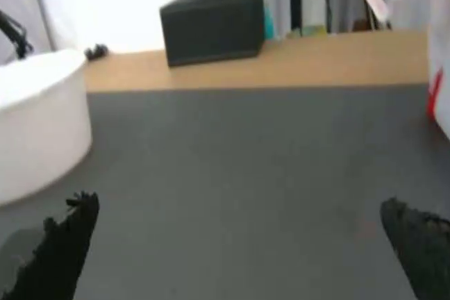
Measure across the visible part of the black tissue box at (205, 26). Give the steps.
Actual size: about 20.8 cm
Edge pixels: (163, 32), (264, 19)
Apparent size = sqrt((264 - 163)^2 + (32 - 19)^2) = 102 px
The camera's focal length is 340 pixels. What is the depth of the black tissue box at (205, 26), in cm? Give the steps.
Depth = focal length * actual size / apparent size = 340 * 20.8 / 102 = 69.3 cm
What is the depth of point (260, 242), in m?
0.285
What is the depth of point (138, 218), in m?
0.338
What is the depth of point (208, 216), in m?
0.323
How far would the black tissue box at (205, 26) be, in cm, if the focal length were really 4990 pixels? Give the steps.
Depth = focal length * actual size / apparent size = 4990 * 20.8 / 102 = 1017.6 cm
